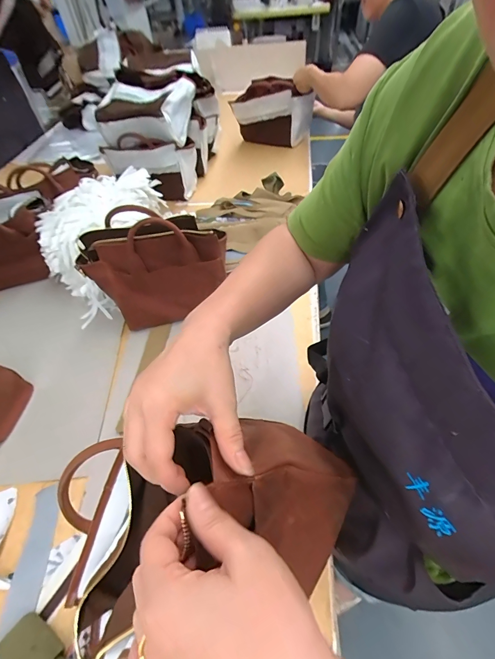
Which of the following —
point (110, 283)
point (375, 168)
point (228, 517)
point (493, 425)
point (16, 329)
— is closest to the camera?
point (493, 425)

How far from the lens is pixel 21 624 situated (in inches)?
16.15

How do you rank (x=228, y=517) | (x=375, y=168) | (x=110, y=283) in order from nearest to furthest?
(x=228, y=517) → (x=375, y=168) → (x=110, y=283)

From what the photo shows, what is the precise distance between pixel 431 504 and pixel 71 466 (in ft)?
1.071

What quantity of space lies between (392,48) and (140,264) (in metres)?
0.886

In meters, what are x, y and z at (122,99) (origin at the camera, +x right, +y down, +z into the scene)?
(-0.351, -0.647, 0.923)

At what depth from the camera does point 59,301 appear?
31.80 inches

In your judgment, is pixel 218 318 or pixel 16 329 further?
pixel 16 329

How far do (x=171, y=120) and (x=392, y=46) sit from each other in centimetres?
61.4

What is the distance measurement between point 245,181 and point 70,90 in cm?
76.6

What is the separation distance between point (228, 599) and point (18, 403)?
23.46 inches

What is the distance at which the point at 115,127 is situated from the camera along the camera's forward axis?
0.883 m

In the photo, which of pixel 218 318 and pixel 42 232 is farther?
pixel 42 232

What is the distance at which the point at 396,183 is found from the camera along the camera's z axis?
21.4 centimetres

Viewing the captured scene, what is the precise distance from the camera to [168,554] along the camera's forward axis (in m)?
0.180

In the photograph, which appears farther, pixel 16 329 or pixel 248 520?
pixel 16 329

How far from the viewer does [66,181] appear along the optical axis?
34.03 inches

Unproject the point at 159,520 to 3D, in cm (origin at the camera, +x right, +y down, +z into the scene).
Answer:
(-5.6, 12.0, 20.7)

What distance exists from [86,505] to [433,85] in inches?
25.55

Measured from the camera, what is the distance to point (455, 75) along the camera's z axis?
0.188 metres

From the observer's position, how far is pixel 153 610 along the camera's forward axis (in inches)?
6.11

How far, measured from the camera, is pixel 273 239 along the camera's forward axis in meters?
0.362

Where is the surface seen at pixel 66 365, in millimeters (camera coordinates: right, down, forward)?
(-391, 77, 708)
